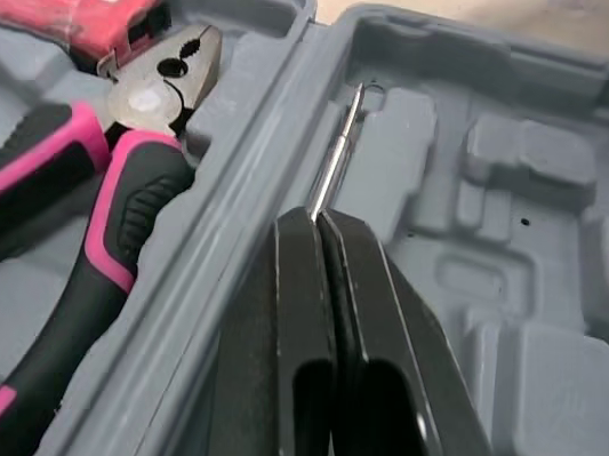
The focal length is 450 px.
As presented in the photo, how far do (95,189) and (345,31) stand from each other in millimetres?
86

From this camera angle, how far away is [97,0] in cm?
14.0

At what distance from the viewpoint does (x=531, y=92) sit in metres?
0.147

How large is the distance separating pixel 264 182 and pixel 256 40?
0.060m

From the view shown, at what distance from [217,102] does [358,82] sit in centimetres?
5.0

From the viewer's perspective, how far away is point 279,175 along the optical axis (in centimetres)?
10.5

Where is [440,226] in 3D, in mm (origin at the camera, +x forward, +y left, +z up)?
(121, -36, 0)

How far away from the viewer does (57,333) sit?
0.082 m

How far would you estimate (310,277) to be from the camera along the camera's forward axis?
71 mm

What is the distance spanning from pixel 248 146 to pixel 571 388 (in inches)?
3.43

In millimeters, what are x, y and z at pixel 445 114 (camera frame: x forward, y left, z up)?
(147, -45, 36)

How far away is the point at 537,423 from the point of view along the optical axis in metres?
0.081

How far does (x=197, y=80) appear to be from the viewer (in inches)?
5.11

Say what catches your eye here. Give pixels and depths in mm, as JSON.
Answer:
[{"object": "thin rod", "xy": [335, 159], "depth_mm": 120}]

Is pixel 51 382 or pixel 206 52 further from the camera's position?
pixel 206 52

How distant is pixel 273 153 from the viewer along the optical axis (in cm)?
11.0

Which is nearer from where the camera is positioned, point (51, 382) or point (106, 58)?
point (51, 382)
